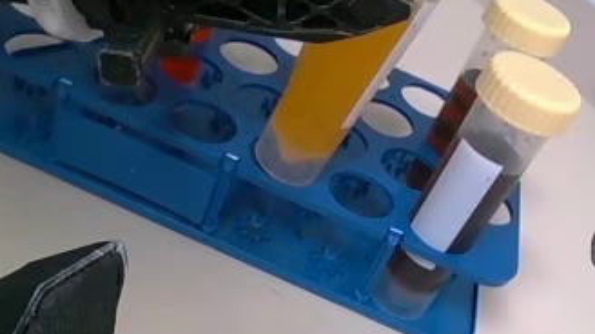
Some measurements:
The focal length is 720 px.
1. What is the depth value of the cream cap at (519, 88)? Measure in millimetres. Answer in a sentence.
The cream cap at (519, 88) is at a depth of 227 millimetres.
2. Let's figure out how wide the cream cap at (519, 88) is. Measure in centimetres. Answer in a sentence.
In reality, the cream cap at (519, 88) is 3.1 centimetres wide.
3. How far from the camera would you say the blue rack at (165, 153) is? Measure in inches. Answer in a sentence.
In this image, the depth of the blue rack at (165, 153) is roughly 11.0 inches.
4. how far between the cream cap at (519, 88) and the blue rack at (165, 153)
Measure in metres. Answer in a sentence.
The distance from the cream cap at (519, 88) to the blue rack at (165, 153) is 0.134 metres.
